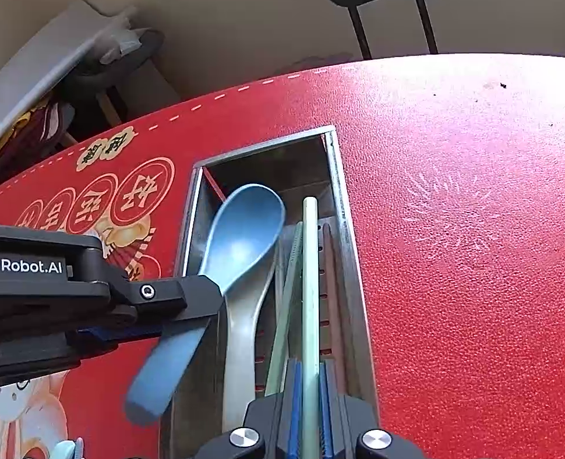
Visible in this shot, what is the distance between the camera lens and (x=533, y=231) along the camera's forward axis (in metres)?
0.18

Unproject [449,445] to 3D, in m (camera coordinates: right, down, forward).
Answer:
(0.076, 0.097, 0.129)

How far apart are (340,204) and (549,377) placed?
5.48 inches

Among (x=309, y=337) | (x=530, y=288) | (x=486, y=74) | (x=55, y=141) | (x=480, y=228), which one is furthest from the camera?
(x=55, y=141)

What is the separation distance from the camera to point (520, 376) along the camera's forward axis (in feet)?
0.44

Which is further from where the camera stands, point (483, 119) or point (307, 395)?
point (483, 119)

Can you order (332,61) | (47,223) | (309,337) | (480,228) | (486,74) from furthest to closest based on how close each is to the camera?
(332,61) → (47,223) → (486,74) → (480,228) → (309,337)

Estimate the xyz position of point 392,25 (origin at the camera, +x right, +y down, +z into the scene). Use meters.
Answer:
(0.309, -0.615, 0.906)

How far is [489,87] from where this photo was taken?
0.26 meters

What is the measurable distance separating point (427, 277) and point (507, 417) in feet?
0.28

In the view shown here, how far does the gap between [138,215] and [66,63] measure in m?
0.75

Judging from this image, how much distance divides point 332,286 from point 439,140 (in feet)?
0.46

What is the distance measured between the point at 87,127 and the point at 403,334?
101.4 cm

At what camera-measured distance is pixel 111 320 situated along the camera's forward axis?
111mm

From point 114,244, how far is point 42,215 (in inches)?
7.25

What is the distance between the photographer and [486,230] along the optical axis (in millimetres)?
188

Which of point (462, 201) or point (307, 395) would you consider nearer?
point (307, 395)

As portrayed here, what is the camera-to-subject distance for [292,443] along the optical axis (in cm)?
7.5

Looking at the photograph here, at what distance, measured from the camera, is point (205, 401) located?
0.528 feet

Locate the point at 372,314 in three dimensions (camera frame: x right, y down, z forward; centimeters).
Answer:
(4.7, 4.4, 18.1)

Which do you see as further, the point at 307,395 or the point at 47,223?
the point at 47,223

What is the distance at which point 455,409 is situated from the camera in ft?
0.45

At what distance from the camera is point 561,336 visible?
0.14 m
